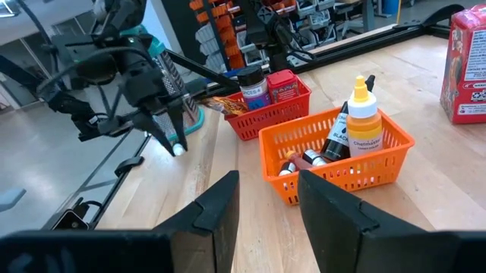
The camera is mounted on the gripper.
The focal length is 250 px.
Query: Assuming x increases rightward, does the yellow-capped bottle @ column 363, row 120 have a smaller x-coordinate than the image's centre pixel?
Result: No.
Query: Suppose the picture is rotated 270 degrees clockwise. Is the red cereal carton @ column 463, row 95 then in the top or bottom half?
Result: Top.
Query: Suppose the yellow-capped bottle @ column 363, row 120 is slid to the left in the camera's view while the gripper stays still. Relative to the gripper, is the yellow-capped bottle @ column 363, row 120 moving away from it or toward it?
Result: Toward it.
